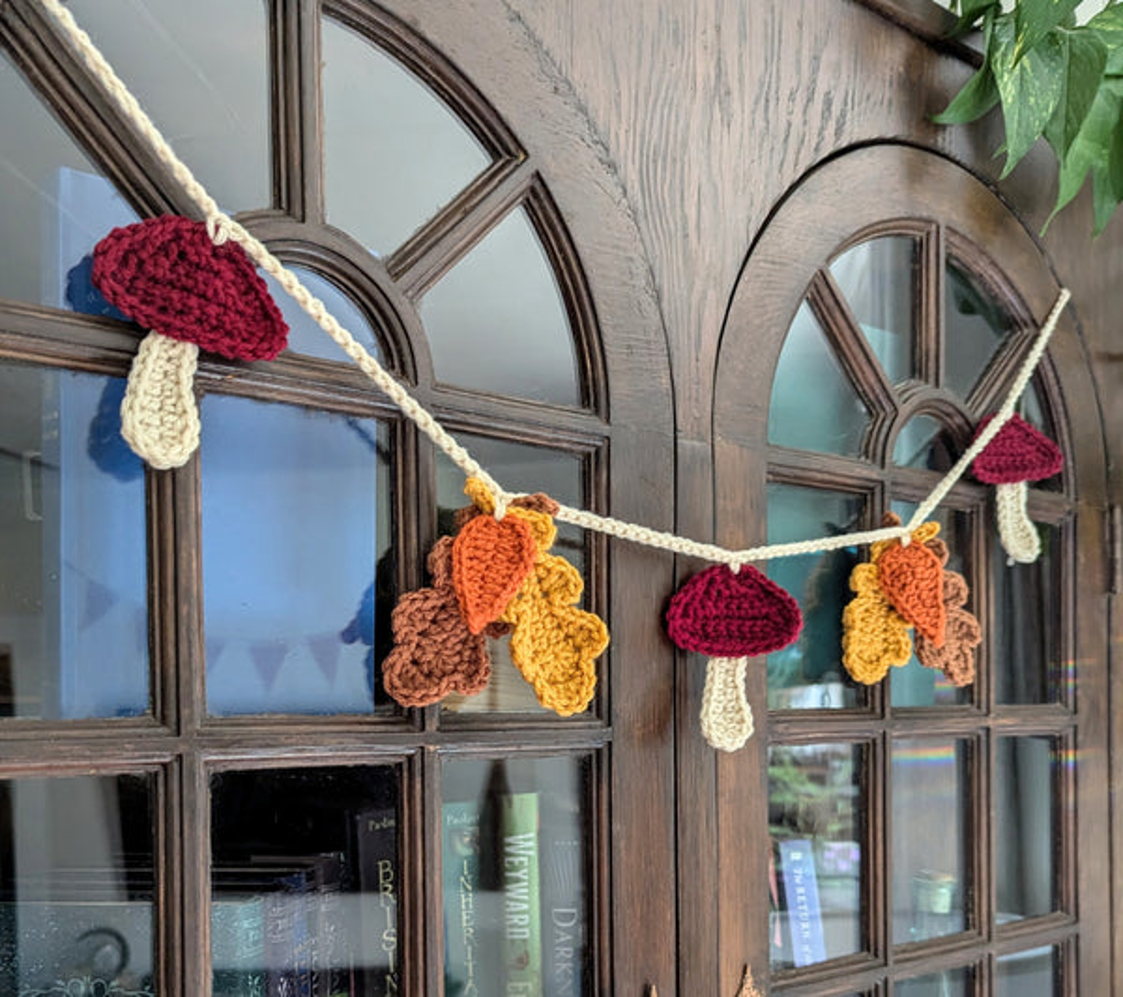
[request] Check whether the yellow crochet oak leaf at pixel (556, 636) lies at a greater depth than the spot at pixel (195, 328). Write 1 for yes and 0 for no.
[reply] 1
[request] between the red crochet mushroom at pixel (180, 322) and the spot at pixel (627, 786) which is further from camera
[reply] The spot at pixel (627, 786)
[request] How far is the green plant leaf at pixel (1026, 86) from where the picture was taken? A rough figure will do.
[reply] Around 45in
[request] depth from camera for the glass pane at pixel (294, 556)
A rough figure will do.
[reply] Around 36in
[request] Report the depth value at the spot at pixel (992, 287). A rough figure will do.
[reply] Around 50in
